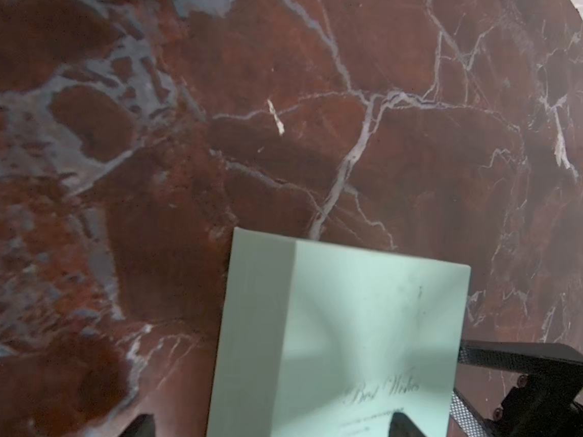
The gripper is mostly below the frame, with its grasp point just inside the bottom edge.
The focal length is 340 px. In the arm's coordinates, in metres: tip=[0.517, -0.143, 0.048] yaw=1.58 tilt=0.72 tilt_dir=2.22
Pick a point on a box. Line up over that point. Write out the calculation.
Box: pixel (356, 315)
Going straight down, the gripper lands at: (271, 432)
Error right in the image ≈ 0.026 m
Error up in the image ≈ 0.028 m
Image right, in the arm's axes = (cos(yaw), sin(yaw)) = (cos(1.58), sin(1.58)) = (-0.009, 1.000)
Image up, in the arm's axes = (-sin(yaw), cos(yaw)) = (-1.000, -0.009)
Move = error right · image right + error up · image up = 0.026 · (-0.009, 1.000) + 0.028 · (-1.000, -0.009) = (-0.028, 0.026) m
New position = tip + move = (0.517, -0.143) + (-0.028, 0.026) = (0.489, -0.117) m
Length of the move = √((-0.028)² + 0.026²) = 0.038 m
Lined up already (within 0.02 m)? 0.038 ≥ 0.02, so no
